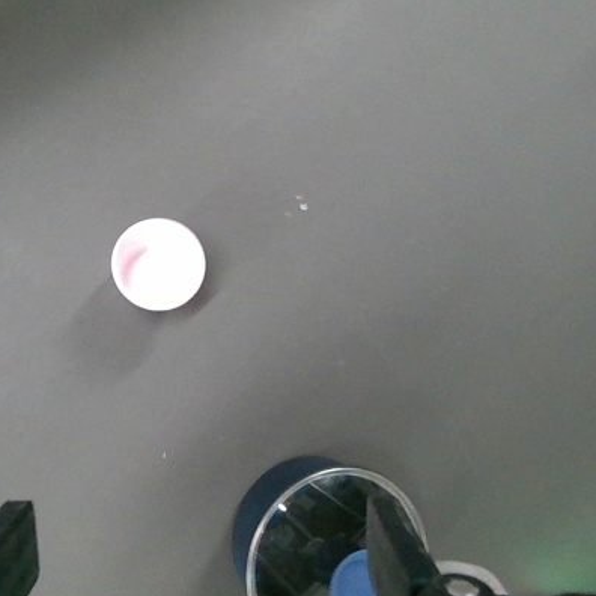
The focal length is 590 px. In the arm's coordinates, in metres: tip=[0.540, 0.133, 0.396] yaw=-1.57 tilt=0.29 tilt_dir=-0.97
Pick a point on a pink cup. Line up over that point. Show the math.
Pink cup: pixel (158, 264)
Going straight down, the gripper lands at: (131, 416)
Error right in the image ≈ 0.020 m
Error up in the image ≈ 0.134 m
Image right, in the arm's axes = (cos(yaw), sin(yaw)) = (cos(-1.57), sin(-1.57)) = (0.001, -1.000)
Image up, in the arm's axes = (-sin(yaw), cos(yaw)) = (1.000, 0.001)
Move = error right × image right + error up × image up = 0.020 × (0.001, -1.000) + 0.134 × (1.000, 0.001) = (0.134, -0.020) m
Target = tip + move = (0.540, 0.133) + (0.134, -0.020) = (0.674, 0.113) m
Distance to move = √(0.134² + (-0.020)²) = 0.135 m
Lined up before the move (within 0.02 m)? 0.135 ≥ 0.02, so no
